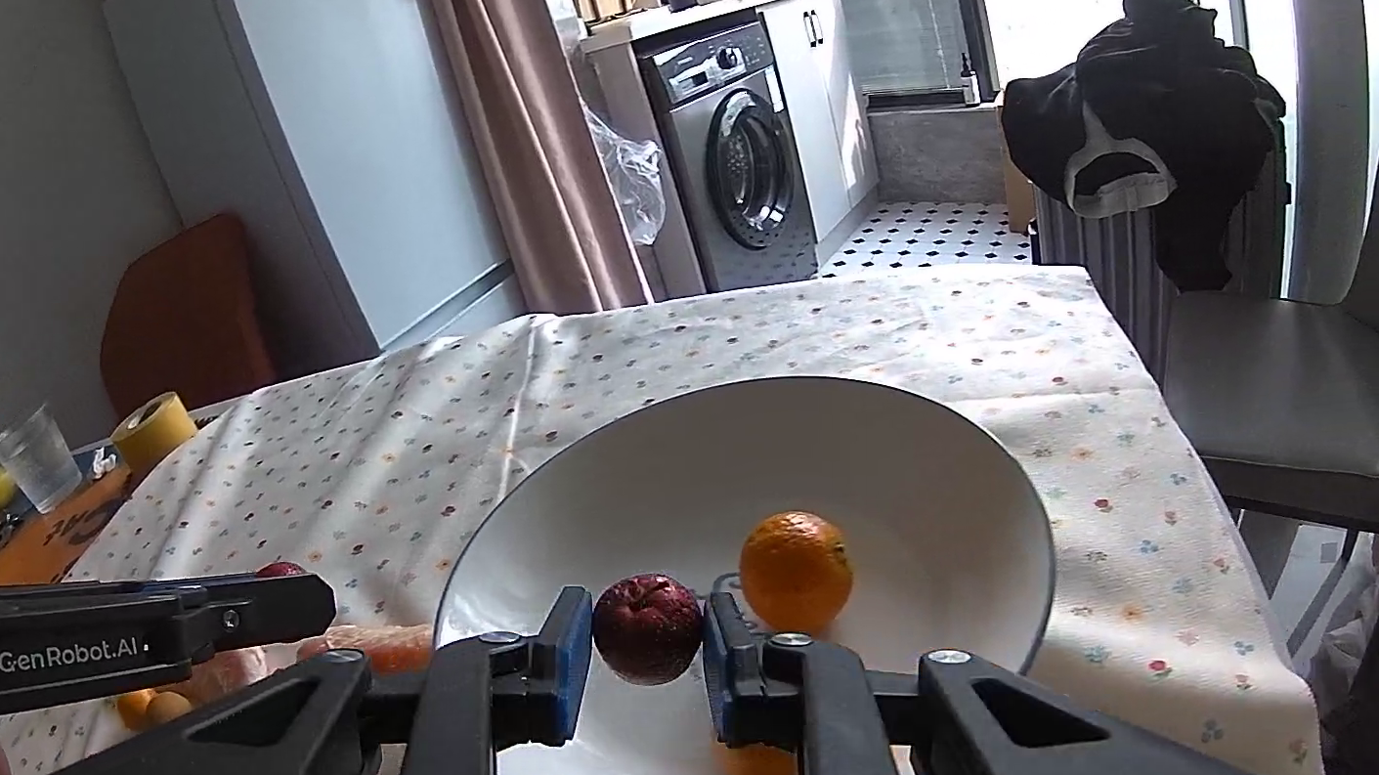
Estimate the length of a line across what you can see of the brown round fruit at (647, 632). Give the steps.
Physical span ≈ 2.1 cm
Endpoints: (647, 574), (647, 684)
Span in the image = 684 - 574 = 110 px
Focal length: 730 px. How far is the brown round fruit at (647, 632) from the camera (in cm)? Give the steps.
Depth = focal length * physical span / span in the image = 730 * 2.1 / 110 = 13.9 cm
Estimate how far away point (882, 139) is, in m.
2.496
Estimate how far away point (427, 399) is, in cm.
48.0
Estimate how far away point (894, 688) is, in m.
0.089
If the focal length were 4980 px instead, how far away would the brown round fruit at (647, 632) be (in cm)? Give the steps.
Depth = focal length * physical span / span in the image = 4980 * 2.1 / 110 = 95.1 cm
